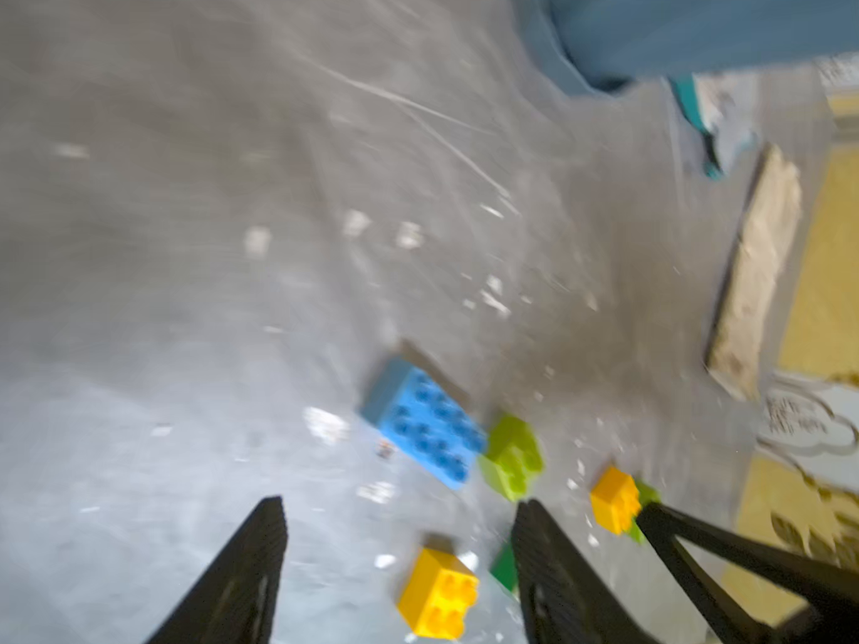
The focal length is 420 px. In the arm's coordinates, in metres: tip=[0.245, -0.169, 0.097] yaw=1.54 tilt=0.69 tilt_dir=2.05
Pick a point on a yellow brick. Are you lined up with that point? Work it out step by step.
Yellow brick: pixel (438, 598)
Going straight down, the gripper lands at: (262, 395)
Offset right in the image ≈ 0.079 m
Offset up in the image ≈ -0.116 m
Image right, in the arm's axes = (cos(yaw), sin(yaw)) = (cos(1.54), sin(1.54)) = (0.031, 1.000)
Image up, in the arm's axes = (-sin(yaw), cos(yaw)) = (-1.000, 0.031)
Move = offset right * image right + offset up * image up = 0.079 * (0.031, 1.000) + (-0.116) * (-1.000, 0.031) = (0.118, 0.075) m
Goal = tip + move = (0.245, -0.169) + (0.118, 0.075) = (0.363, -0.094) m
Distance to move = sqrt(0.118^2 + 0.075^2) = 0.140 m
Lined up (within 0.02 m)? 0.140 >= 0.02, so no
